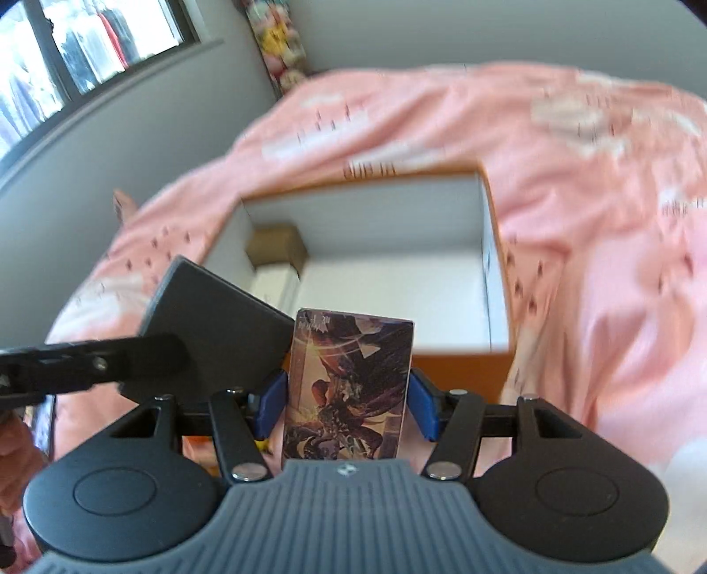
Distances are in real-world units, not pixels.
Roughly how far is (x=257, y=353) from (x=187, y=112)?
1.749m

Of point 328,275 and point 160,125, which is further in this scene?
point 160,125

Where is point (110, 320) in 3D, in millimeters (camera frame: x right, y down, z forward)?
(-311, 29, 353)

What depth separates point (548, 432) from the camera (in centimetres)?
7.1

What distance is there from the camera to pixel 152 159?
1.282m

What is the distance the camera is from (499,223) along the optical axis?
393 mm

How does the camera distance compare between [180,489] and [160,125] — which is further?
[160,125]

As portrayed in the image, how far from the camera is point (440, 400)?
4.00 inches

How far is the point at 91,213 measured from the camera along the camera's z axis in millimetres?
1069

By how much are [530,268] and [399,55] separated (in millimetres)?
1912

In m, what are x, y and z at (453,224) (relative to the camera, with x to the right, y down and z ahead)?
(0.126, -0.087, 0.372)

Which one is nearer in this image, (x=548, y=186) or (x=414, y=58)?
(x=548, y=186)

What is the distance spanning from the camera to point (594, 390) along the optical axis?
0.183 meters

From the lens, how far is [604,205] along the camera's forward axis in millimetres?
342

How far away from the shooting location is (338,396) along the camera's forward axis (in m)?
0.138

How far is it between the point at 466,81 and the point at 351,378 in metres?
0.575

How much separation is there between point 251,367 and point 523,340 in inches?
9.51

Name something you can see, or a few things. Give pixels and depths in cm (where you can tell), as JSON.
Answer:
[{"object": "window", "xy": [66, 58]}, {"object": "grey case", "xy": [212, 326], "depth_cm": 17.0}]
